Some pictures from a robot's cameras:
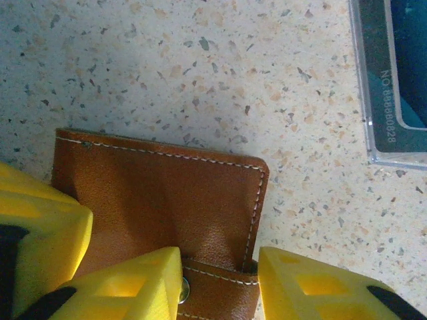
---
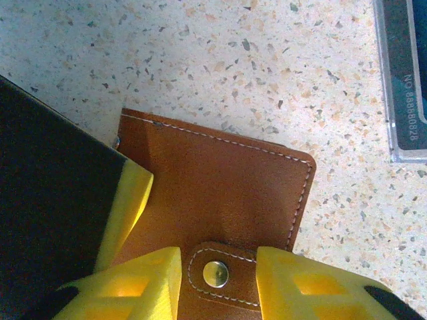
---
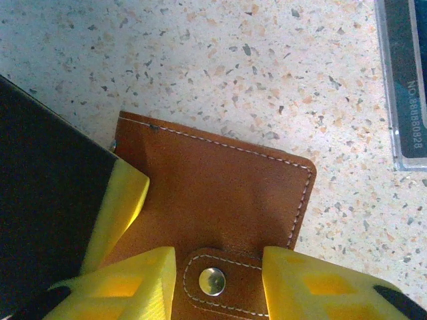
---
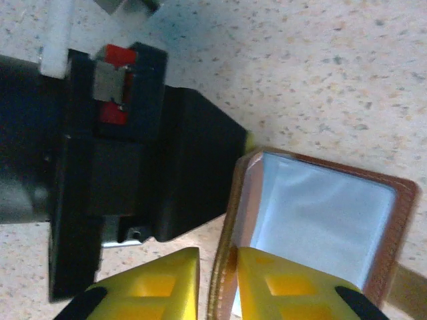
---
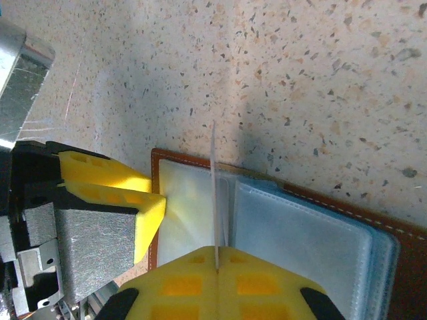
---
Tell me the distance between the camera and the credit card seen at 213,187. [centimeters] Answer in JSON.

{"estimate_cm": 12.8}

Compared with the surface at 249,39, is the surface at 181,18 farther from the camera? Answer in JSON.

{"estimate": true}

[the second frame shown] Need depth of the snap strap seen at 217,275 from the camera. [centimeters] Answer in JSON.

{"estimate_cm": 9.9}

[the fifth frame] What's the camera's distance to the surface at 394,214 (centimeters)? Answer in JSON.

{"estimate_cm": 8.8}

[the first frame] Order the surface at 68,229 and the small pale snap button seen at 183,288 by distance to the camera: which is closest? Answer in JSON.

{"estimate": "surface at 68,229"}

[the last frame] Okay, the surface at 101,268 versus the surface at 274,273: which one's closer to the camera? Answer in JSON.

{"estimate": "surface at 274,273"}

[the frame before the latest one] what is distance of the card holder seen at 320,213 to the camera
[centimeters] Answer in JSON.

{"estimate_cm": 14.6}

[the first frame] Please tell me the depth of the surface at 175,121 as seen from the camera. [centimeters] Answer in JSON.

{"estimate_cm": 10.1}

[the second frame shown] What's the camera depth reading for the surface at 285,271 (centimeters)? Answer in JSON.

{"estimate_cm": 7.1}

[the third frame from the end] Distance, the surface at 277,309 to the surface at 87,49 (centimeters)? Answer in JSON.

{"estimate_cm": 12.2}

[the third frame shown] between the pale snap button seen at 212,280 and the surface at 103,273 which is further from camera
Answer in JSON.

{"estimate": "pale snap button seen at 212,280"}

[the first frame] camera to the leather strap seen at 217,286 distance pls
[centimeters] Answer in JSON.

{"estimate_cm": 9.4}

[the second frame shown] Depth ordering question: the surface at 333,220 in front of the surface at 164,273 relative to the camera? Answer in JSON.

{"estimate": false}

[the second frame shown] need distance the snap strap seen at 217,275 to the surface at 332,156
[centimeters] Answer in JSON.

{"estimate_cm": 7.1}

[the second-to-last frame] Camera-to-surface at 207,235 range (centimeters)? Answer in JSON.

{"estimate_cm": 16.4}

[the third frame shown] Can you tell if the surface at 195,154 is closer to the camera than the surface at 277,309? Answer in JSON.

{"estimate": false}

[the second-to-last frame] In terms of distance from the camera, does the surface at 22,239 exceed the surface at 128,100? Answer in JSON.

{"estimate": true}

